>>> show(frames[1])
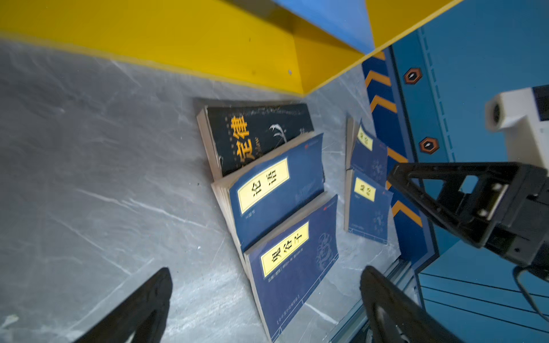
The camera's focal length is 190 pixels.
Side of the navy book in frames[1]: right.
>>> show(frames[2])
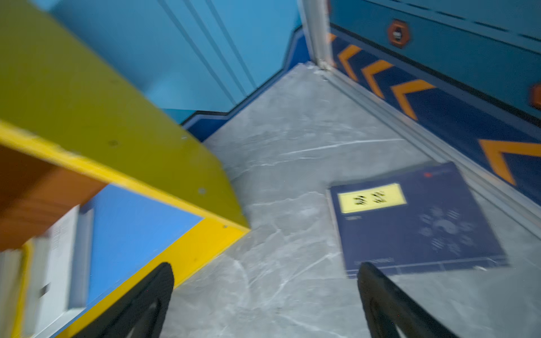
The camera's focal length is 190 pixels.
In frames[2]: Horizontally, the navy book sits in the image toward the right.
